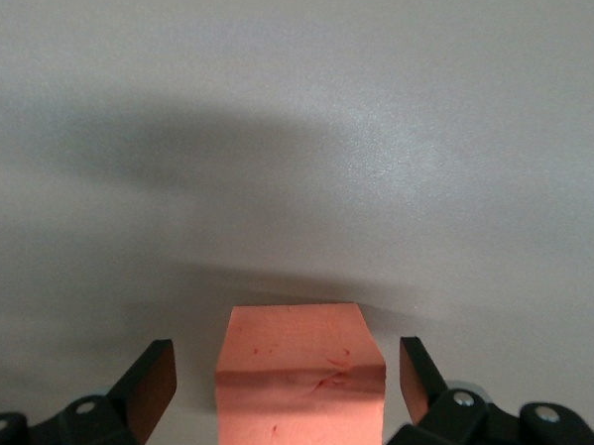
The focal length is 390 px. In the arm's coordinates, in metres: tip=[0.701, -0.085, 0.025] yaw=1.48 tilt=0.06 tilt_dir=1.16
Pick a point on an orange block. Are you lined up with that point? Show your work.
Orange block: at (301, 375)
Going straight down, the gripper lands at: (288, 350)
Gap right in the image ≈ 0.004 m
Gap up in the image ≈ 0.006 m, after correcting for the viewing angle (in raw pixels, the point is below the landing spot)
Image right, in the arm's axes = (cos(yaw), sin(yaw)) = (cos(1.48), sin(1.48)) = (0.091, 0.996)
Image up, in the arm's axes = (-sin(yaw), cos(yaw)) = (-0.996, 0.091)
Move = gap right · image right + gap up · image up = 0.004 · (0.091, 0.996) + 0.006 · (-0.996, 0.091) = (-0.006, 0.005) m
Target = tip + move = (0.701, -0.085) + (-0.006, 0.005) = (0.695, -0.080) m
Length of the move = √((-0.006)² + 0.005²) = 0.008 m
Lined up (within 0.02 m)? 0.008 < 0.02, so yes
